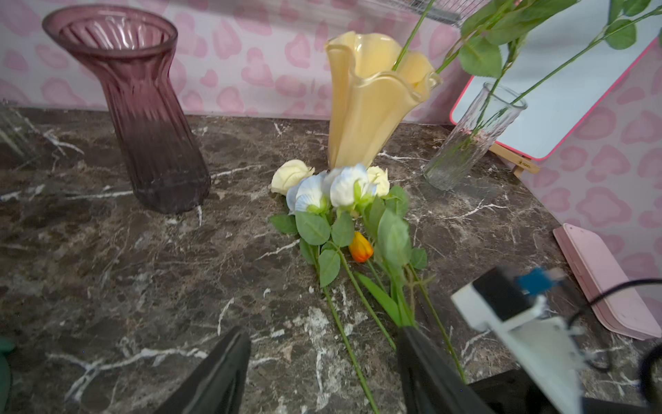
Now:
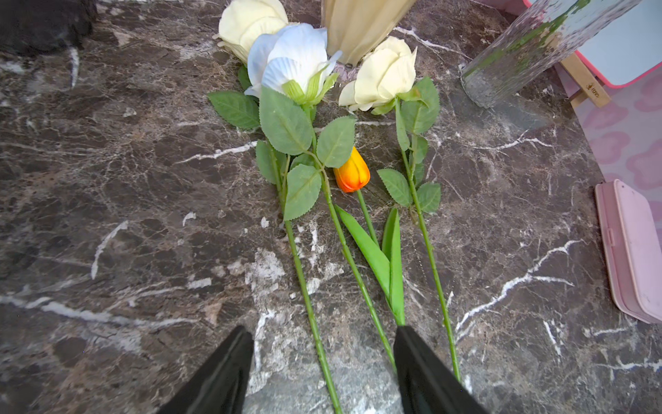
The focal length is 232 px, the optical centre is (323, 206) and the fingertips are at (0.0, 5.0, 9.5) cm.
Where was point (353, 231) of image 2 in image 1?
[369, 288]
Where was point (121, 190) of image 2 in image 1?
[229, 280]
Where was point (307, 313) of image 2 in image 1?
[347, 348]
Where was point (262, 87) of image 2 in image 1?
[295, 211]
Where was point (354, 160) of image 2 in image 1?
[360, 240]
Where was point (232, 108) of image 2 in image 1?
[283, 222]
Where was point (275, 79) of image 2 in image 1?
[302, 206]
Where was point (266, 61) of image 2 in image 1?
[295, 198]
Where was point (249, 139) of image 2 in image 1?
[294, 238]
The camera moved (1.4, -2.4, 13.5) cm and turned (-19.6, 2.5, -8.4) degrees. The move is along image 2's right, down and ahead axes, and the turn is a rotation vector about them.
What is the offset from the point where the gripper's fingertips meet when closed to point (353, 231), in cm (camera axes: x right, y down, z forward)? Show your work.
Same point in image 1: (369, 288)
Lens distortion: small, but non-square pixels can throw off triangulation
Depth ≈ 22.4 cm
Right of the camera ≈ 2.9 cm
Down from the camera ≈ 2.2 cm
Offset = (right, down, depth) − fingertips = (2.9, 2.2, 22.4) − (0.0, 5.0, 9.5) = (2.9, -2.8, 12.9) cm
Between the fingers? no
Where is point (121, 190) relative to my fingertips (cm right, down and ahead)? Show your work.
Same point in image 1: (229, 280)
Lens distortion: small
With the camera's turn undone = (229, 280) rotated by (19.6, -2.5, 8.4) degrees = (217, 184)
Parallax in x = 217 − 121 = 96 px
Pixels from centre = 217 − 323 = -106 px
Depth = (focal length × move right − pixels from centre × move ahead) ÷ parallax = (232 × 1.4 − (-106) × 13.5) ÷ 96 = (324.8 − (-1431)) ÷ 96 = 1755.8 ÷ 96 = 18.3 cm
Right of the camera = (x − centre x) × depth ÷ focal length = (121 − 323) × 18.3 ÷ 232 = -15.9 cm
Down from the camera = (y − centre y) × depth ÷ focal length = (190 − 206) × 18.3 ÷ 232 = -1.3 cm
Offset = (right, down, depth) − fingertips = (-15.9, -1.3, 18.3) − (0.0, 5.0, 9.5) = (-15.9, -6.3, 8.8) cm
Between the fingers? no
